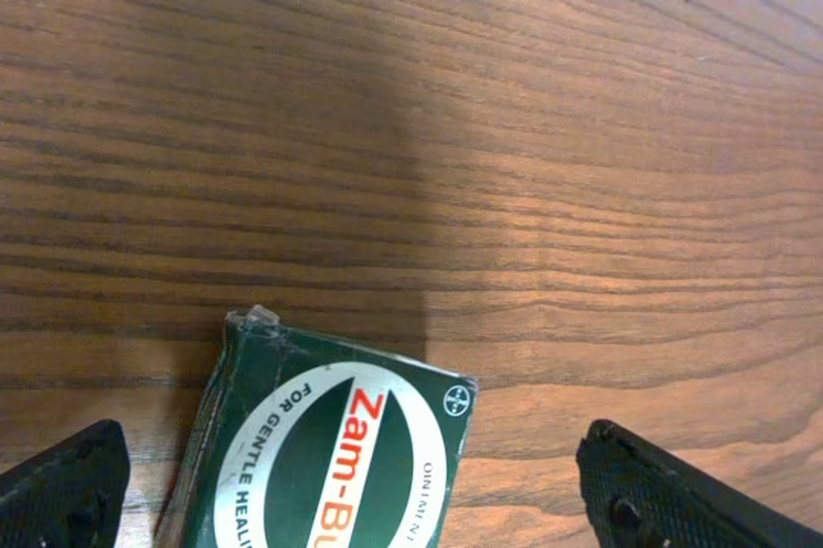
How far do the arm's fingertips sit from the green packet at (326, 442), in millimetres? 6 mm
